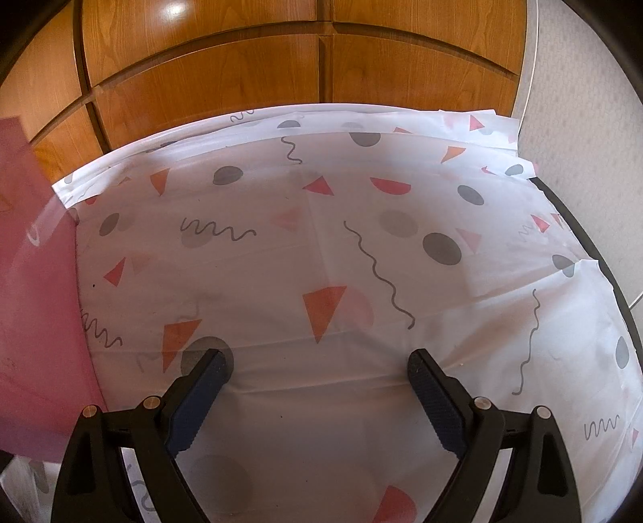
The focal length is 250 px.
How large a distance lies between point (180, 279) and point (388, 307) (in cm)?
13.1

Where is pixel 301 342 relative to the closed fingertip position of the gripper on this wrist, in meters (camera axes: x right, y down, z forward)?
(-0.008, -0.006, -0.010)

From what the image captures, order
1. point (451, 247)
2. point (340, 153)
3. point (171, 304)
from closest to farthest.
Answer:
point (171, 304) < point (451, 247) < point (340, 153)

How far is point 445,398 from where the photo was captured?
0.070 m

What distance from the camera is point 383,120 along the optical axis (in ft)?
0.929

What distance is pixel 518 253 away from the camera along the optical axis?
0.157 meters

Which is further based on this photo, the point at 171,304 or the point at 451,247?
the point at 451,247

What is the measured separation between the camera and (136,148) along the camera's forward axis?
0.889ft

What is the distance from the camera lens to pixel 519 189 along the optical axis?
0.222m

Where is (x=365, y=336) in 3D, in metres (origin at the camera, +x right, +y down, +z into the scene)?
(0.025, 0.028, 0.120)

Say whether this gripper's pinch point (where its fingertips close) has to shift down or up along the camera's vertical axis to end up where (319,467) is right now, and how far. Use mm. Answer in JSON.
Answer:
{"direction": "down", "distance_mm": 42}

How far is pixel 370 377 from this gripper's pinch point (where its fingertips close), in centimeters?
3.4

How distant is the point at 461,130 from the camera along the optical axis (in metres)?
0.260

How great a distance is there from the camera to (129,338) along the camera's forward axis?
11.9 centimetres

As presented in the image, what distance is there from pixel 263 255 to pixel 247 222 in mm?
38

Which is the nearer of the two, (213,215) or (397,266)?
(397,266)

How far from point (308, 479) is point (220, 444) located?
0.137 feet

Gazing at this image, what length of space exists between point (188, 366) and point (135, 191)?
219 millimetres

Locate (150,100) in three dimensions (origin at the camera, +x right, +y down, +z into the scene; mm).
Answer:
(-251, -273, 234)

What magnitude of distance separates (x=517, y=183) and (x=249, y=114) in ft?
1.236

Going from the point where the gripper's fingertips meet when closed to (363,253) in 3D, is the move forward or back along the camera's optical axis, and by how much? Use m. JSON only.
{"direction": "forward", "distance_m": 0.026}

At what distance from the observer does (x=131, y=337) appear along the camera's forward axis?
120 mm

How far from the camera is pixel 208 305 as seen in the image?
13.4 centimetres

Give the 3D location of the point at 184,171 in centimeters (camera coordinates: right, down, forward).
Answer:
(-12.8, -10.6, 20.0)

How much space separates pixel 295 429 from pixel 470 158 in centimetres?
31.4

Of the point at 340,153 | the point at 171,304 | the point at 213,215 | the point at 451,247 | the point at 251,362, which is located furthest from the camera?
the point at 340,153

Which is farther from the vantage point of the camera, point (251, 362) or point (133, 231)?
point (133, 231)
